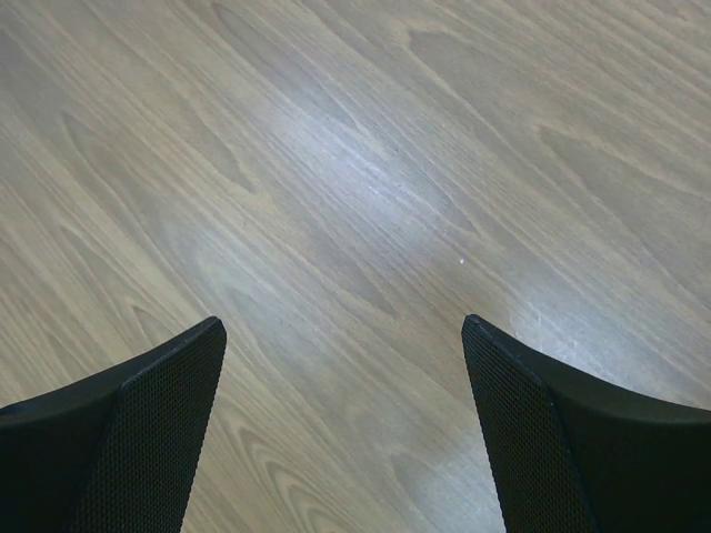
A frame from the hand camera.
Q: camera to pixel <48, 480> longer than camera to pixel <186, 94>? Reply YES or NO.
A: NO
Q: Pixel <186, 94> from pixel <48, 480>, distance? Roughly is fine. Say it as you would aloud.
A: three hundred twenty-three millimetres
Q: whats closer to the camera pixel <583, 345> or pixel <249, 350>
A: pixel <583, 345>
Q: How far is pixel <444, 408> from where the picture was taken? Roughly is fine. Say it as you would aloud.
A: two hundred seventy millimetres
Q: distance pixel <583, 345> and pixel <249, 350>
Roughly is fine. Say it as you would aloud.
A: two hundred fifteen millimetres
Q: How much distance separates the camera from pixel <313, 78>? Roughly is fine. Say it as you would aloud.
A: three hundred four millimetres
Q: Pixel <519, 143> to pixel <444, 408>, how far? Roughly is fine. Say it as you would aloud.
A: one hundred seventy millimetres
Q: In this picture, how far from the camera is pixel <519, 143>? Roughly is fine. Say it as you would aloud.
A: two hundred sixty-seven millimetres
